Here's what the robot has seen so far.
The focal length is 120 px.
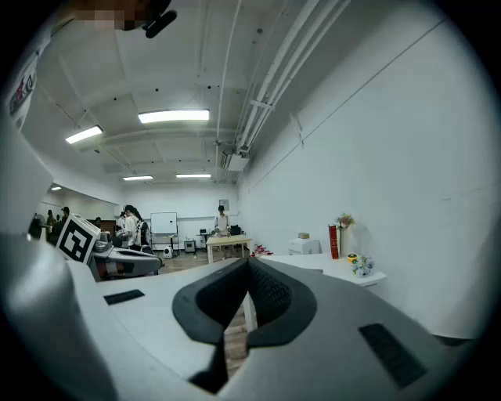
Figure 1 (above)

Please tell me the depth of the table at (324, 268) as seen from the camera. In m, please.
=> 0.67 m
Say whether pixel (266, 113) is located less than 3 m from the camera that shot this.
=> yes
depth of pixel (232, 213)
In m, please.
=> 5.56 m
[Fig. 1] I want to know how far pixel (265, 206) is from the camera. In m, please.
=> 2.86 m
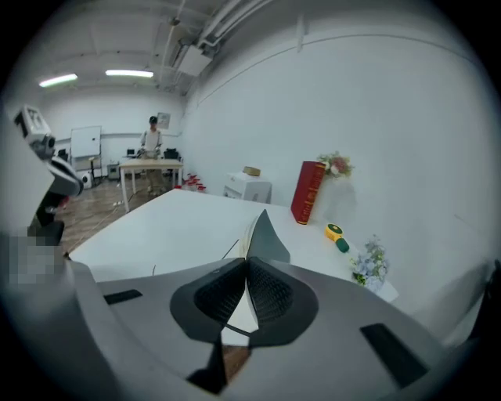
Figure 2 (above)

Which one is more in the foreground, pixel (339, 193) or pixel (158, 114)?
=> pixel (339, 193)
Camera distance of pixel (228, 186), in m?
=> 0.97 m
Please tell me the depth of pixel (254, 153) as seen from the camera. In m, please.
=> 1.13 m
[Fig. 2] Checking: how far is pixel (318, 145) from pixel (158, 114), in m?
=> 4.95 m
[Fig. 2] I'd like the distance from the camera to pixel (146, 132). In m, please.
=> 1.94 m
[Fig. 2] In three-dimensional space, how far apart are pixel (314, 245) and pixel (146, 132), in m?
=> 3.37 m
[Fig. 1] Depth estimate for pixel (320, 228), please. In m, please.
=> 1.30 m
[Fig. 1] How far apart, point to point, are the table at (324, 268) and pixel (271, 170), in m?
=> 2.11 m
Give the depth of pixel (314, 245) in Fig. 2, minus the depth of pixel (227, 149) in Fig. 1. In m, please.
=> -2.96 m
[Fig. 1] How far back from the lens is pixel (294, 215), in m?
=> 1.80 m
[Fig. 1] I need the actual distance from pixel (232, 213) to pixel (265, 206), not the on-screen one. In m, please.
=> 3.00 m
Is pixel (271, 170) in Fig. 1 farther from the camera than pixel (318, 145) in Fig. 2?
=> yes
